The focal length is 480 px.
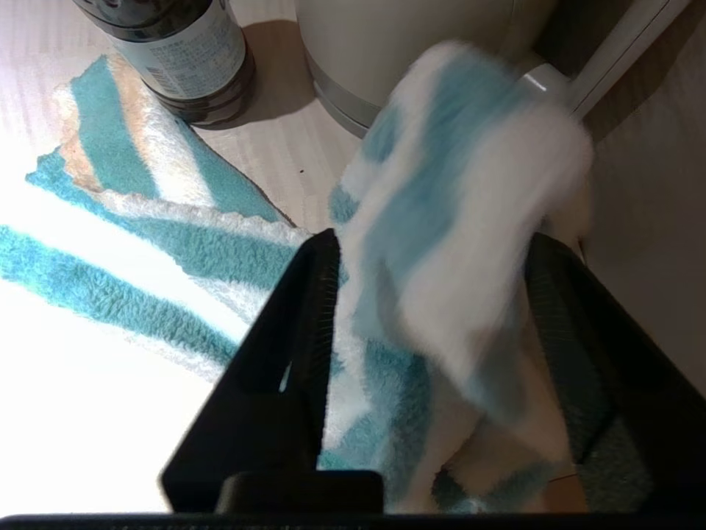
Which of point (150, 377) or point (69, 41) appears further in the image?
point (69, 41)

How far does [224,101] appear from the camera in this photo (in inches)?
11.43

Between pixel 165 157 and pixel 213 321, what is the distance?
10.0cm

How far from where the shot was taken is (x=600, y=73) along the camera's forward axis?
0.184m

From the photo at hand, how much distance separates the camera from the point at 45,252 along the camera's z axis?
28.7 centimetres

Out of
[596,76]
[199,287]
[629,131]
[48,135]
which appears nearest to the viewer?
[596,76]

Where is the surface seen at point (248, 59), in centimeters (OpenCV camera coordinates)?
(-6.2, -12.3, 29.0)

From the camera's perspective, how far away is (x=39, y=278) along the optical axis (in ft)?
0.940

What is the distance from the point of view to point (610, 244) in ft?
0.846

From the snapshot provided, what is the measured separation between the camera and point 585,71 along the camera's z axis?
0.649 feet

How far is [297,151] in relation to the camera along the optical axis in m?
0.311

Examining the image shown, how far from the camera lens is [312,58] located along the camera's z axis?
269 mm

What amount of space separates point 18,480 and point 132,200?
0.170 meters

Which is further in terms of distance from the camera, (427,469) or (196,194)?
(196,194)

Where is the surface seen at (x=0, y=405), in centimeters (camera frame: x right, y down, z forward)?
(-20.2, 8.1, 28.9)

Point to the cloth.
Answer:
[438, 244]

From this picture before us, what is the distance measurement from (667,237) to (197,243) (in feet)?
0.791

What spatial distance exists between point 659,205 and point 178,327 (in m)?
0.255
